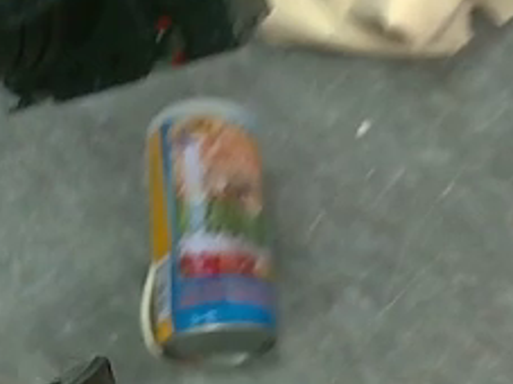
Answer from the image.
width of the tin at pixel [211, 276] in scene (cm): 6.8
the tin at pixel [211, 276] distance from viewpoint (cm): 47.3
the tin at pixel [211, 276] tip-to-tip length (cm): 15.2
